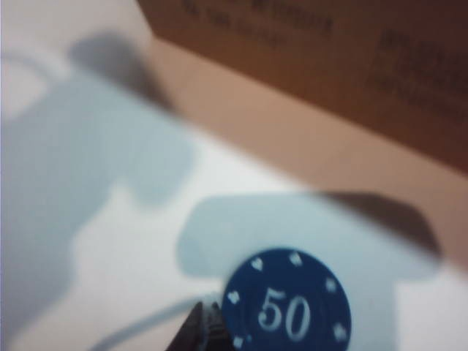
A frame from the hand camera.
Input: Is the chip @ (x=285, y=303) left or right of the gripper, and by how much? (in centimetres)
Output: About 2.3 cm right.
